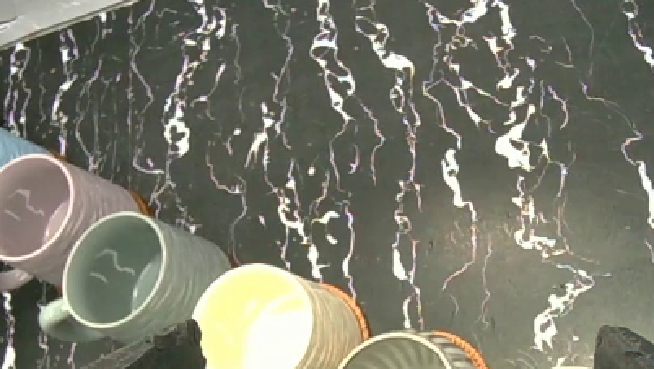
Question: Estimate, in the real 3D scene, the distance from the spot at pixel (342,85) to the spot at pixel (443,288). (in centimetres) Round it.
Answer: 22 centimeters.

Question: Say which is nearer to the lens: the spot at pixel (443,288) or the spot at pixel (124,127).
Answer: The spot at pixel (443,288).

Question: The spot at pixel (342,85) — depth? (in centimetres) Round it.
Answer: 64 centimeters.

Question: Could you estimate how far the spot at pixel (252,77) is from the camera? (in centimetres) Round it.
Answer: 69 centimeters.

